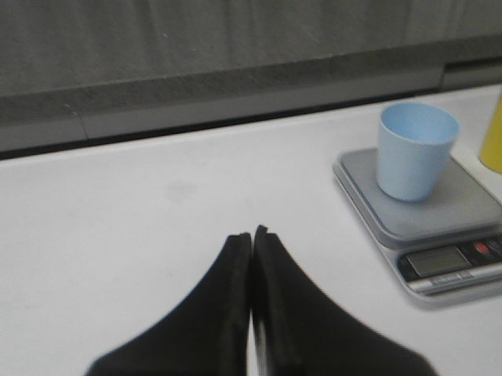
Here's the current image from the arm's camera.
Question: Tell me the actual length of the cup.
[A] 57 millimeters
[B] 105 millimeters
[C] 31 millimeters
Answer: [B]

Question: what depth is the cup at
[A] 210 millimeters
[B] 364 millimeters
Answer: [B]

